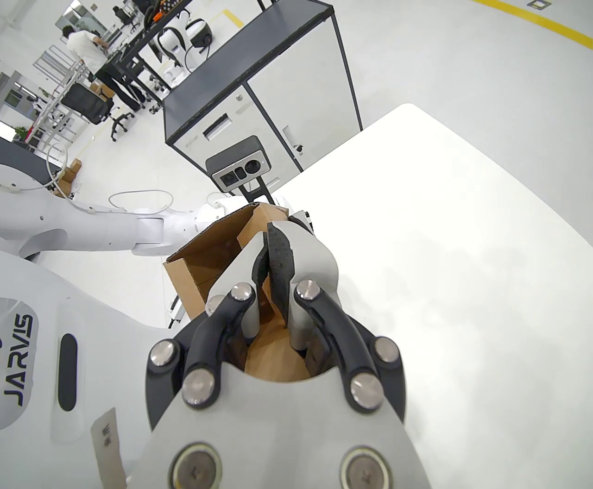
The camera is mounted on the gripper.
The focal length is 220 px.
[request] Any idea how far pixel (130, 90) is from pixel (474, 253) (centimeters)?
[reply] 450.1
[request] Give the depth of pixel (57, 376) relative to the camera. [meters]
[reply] 0.176
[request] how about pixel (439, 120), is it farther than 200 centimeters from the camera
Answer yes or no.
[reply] no
